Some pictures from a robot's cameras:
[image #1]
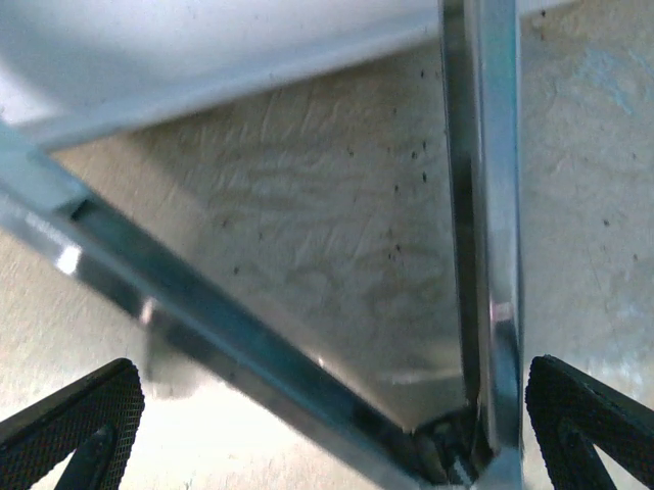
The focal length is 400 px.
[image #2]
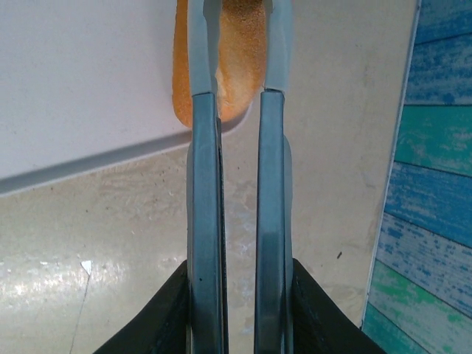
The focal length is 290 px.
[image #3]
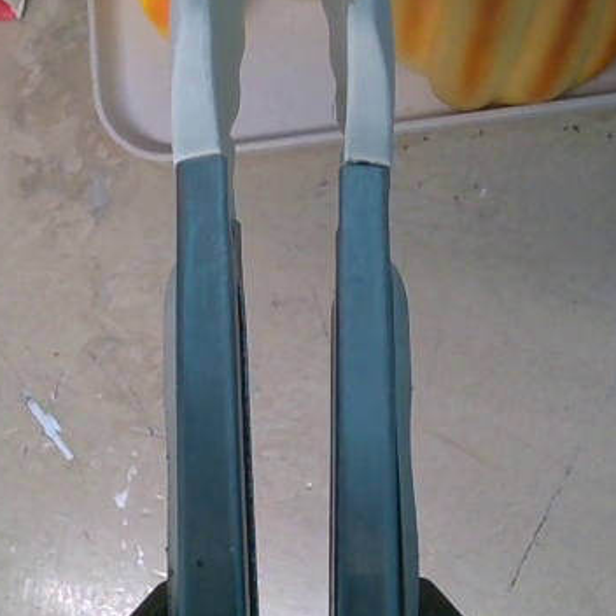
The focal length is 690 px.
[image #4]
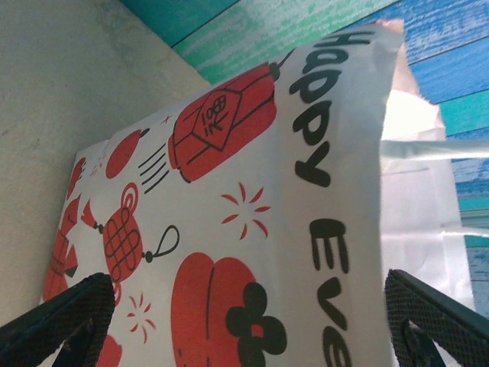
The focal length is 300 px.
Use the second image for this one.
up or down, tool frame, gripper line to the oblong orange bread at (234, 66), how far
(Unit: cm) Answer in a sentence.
The gripper's vertical error to the oblong orange bread at (234, 66), expressed in its own frame, is 5.2 centimeters up.
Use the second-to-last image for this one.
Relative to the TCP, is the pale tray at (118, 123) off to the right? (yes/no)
No.
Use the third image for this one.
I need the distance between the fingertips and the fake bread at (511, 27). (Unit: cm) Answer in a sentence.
The fake bread at (511, 27) is located 20.9 centimeters from the end effector's fingertips.
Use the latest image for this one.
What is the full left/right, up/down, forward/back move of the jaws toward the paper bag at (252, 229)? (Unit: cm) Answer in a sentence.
Expressed in the hand's own frame, the displacement to the paper bag at (252, 229) is 0.2 centimeters to the right, 1.0 centimeters up and 1.7 centimeters forward.
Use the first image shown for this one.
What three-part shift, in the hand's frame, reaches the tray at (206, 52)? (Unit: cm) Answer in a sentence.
Seen from the gripper's frame, the fingertips reach the tray at (206, 52) by moving 2.9 centimeters to the left, 7.0 centimeters up and 2.7 centimeters forward.
